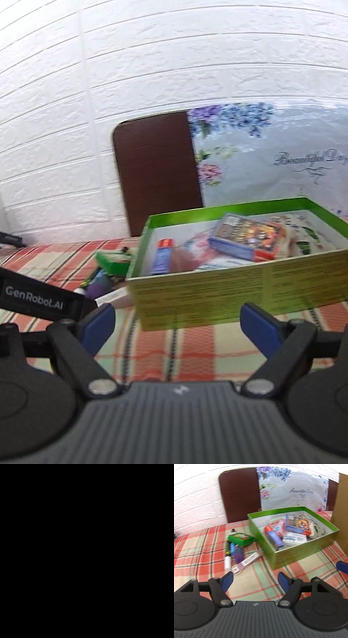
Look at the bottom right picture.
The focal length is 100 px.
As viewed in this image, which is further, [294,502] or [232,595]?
[294,502]

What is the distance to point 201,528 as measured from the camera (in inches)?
17.04

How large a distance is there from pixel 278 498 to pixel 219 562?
0.387 m

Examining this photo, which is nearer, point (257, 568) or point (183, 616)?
point (183, 616)

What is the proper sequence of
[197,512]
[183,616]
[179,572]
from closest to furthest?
[183,616] < [179,572] < [197,512]

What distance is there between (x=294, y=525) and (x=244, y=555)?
0.177 metres

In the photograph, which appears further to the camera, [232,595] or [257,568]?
[257,568]

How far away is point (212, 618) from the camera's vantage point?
0.043 metres

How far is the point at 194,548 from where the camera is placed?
0.316 m

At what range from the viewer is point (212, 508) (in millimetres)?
393

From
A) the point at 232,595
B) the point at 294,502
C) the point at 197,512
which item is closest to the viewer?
the point at 232,595

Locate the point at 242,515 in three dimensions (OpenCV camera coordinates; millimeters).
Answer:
(-85, -165, 447)

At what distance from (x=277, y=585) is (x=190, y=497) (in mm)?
479

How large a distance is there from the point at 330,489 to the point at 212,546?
76.8cm

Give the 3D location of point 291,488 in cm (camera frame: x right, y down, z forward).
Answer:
(15.7, -30.8, 40.7)

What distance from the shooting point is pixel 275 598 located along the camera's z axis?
19.6cm

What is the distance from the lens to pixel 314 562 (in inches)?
10.36

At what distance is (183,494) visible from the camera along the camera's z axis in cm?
28.9

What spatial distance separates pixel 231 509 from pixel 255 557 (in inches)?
11.01

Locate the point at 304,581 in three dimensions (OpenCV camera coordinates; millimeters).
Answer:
(108, 74, 221)

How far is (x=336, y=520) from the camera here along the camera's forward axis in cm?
30.2

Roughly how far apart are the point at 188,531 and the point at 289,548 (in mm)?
491

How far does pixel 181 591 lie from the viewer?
2.43 inches
